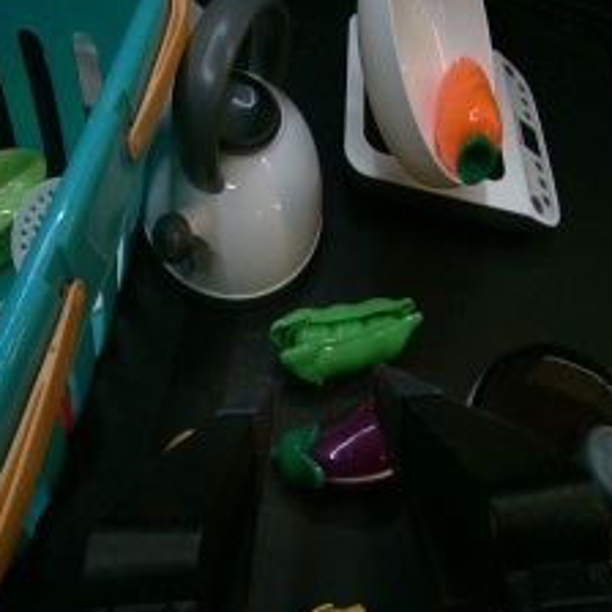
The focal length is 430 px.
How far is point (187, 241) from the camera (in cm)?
22.7
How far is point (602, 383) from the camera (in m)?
0.234
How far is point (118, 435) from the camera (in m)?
0.237
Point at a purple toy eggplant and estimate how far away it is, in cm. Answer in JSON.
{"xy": [351, 452], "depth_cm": 22.5}
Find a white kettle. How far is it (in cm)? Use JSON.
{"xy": [233, 209], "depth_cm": 24.7}
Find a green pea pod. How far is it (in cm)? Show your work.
Location: (315, 345)
Opposite edges: (279, 358), (412, 309)
Size in pixels = sqrt((412 - 279)**2 + (358 - 309)**2) = 142 px
Actual size ~ 8.8 cm
Depth = focal length * actual size / size in pixels = 430 * 8.8 / 142 = 26.6 cm
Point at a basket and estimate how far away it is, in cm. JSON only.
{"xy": [77, 69], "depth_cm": 23.2}
